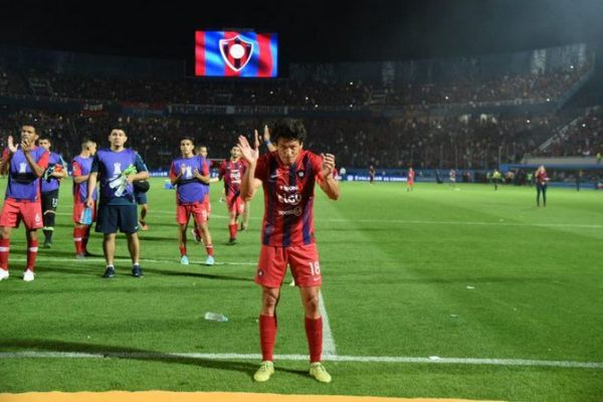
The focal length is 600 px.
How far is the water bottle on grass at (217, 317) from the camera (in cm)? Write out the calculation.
Edge pixels: (203, 315), (228, 319)
Physical span ≈ 27.3 cm
Apparent span = √((228 − 203)² + (319 − 315)²) = 25 px
Depth = focal length × physical span / apparent span = 600 × 27.3 / 25 = 655.2 cm
